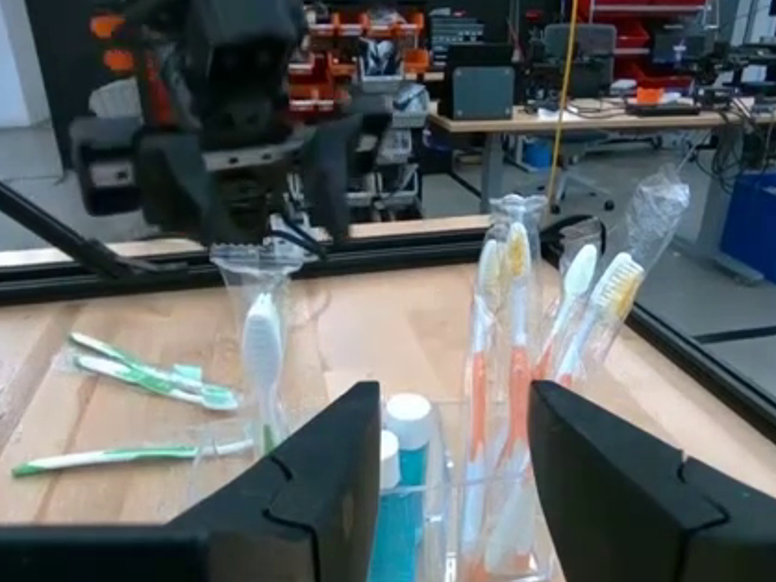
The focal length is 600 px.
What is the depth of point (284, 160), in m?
0.359
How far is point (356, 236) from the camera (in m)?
0.812
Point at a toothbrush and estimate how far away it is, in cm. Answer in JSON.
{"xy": [580, 277], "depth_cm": 33.0}
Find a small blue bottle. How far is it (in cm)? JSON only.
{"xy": [395, 551], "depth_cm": 29.7}
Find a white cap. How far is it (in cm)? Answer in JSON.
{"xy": [395, 445], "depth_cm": 28.2}
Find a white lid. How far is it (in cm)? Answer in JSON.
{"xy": [406, 408], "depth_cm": 30.5}
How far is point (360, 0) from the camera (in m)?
2.152
